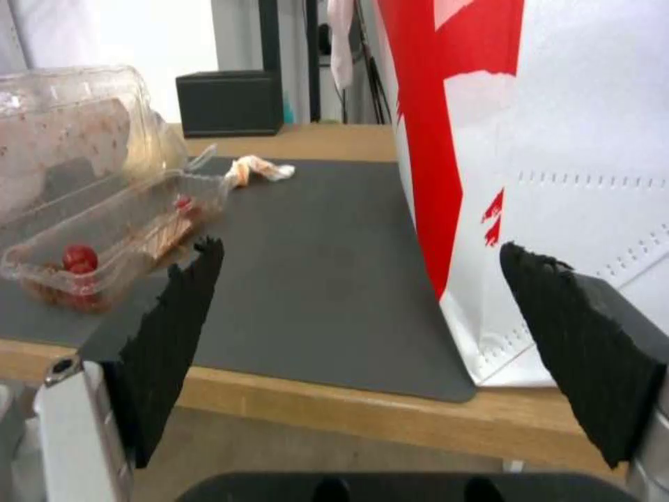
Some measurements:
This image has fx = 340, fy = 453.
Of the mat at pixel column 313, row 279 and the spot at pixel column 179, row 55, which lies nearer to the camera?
the mat at pixel column 313, row 279

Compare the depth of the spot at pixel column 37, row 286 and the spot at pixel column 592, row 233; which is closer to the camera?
the spot at pixel column 592, row 233

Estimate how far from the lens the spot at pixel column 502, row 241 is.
about 182 mm

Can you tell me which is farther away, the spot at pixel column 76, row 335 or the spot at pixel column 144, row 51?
the spot at pixel column 144, row 51

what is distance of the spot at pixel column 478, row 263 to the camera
about 192 mm

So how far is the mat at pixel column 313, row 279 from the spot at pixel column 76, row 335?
about 190 mm

